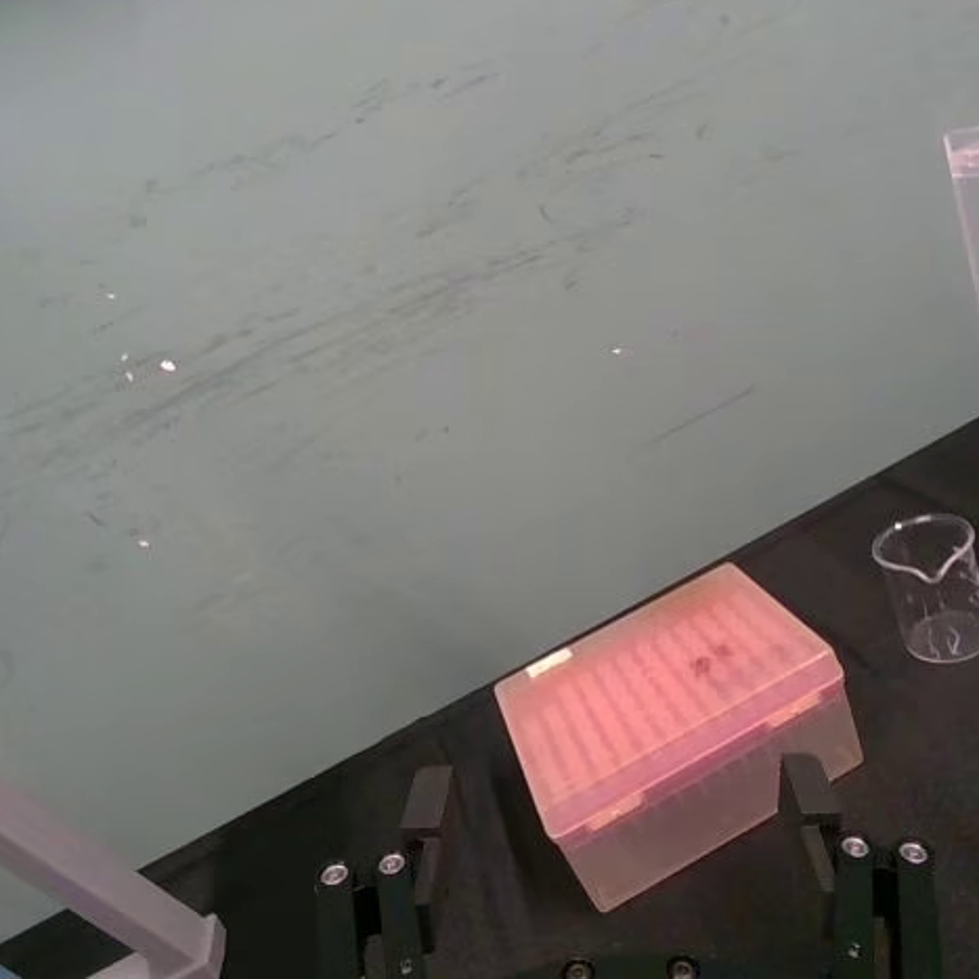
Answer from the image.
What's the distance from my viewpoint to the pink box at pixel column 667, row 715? 297 mm
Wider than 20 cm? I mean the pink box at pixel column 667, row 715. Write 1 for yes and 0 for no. 0
